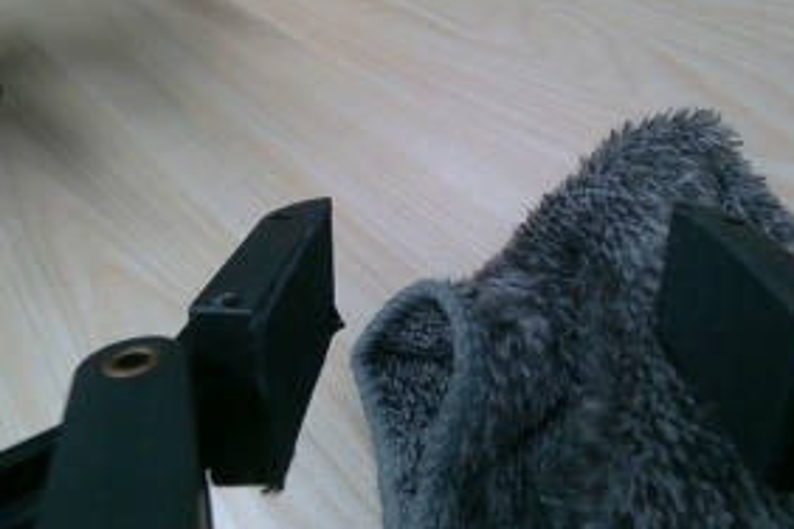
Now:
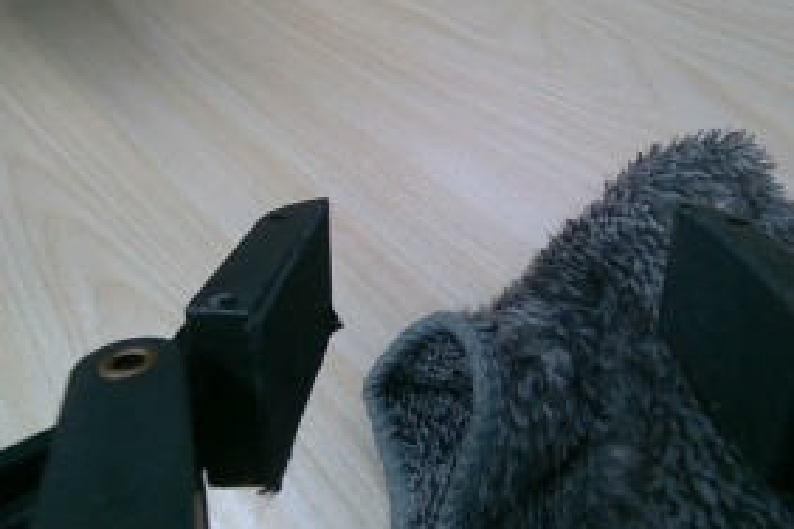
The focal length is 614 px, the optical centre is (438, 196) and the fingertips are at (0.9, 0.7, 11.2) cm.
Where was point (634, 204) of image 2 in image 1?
[606, 175]
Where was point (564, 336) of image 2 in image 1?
[542, 305]
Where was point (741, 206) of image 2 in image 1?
[709, 179]
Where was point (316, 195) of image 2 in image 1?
[312, 188]
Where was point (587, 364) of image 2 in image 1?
[564, 332]
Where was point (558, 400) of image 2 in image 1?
[536, 362]
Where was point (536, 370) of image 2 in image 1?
[514, 333]
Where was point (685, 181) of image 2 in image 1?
[654, 155]
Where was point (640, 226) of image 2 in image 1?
[612, 196]
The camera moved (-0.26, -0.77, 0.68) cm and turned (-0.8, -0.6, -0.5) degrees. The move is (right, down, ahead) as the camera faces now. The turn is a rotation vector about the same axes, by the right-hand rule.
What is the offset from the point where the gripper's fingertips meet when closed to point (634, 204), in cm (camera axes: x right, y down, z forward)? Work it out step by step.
Same point in image 1: (606, 175)
Lens distortion: small
Without the rotation = (606, 175) rotated by (0.8, 0.6, 0.5) degrees = (613, 168)
Shift in y = 168 - 204 = -36 px
Pixels from centre = 168 - 196 = -28 px
Depth = (focal length * move down - pixels from centre * move ahead) / shift = (614 * (-0.77) - (-28) * 0.68) / (-36) = (-472.78 - (-19.04)) / (-36) = -453.74 / (-36) = 12.6 cm
Right of the camera = (x - centre x) * depth / focal length = (634 - 438) * 12.6 / 614 = 4.0 cm
Down from the camera = (y - centre y) * depth / focal length = (204 - 196) * 12.6 / 614 = 0.2 cm
From the fingertips = (right, down, depth) - fingertips = (4.0, 0.2, 12.6) - (0.9, 0.7, 11.2) = (3.1, -0.5, 1.4) cm
Between the fingers? maybe
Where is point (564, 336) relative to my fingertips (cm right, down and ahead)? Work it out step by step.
Same point in image 1: (542, 305)
Lens distortion: small
Without the rotation = (542, 305) rotated by (0.8, 0.6, 0.5) degrees = (547, 297)
Shift in y = 297 - 336 = -39 px
Pixels from centre = 297 - 196 = 101 px
Depth = (focal length * move down - pixels from centre * move ahead) / shift = (614 * (-0.77) - 101 * 0.68) / (-39) = (-472.78 - 68.68) / (-39) = -541.46 / (-39) = 13.9 cm
Right of the camera = (x - centre x) * depth / focal length = (564 - 438) * 13.9 / 614 = 2.9 cm
Down from the camera = (y - centre y) * depth / focal length = (336 - 196) * 13.9 / 614 = 3.2 cm
From the fingertips = (right, down, depth) - fingertips = (2.9, 3.2, 13.9) - (0.9, 0.7, 11.2) = (2.0, 2.5, 2.7) cm
Between the fingers? no
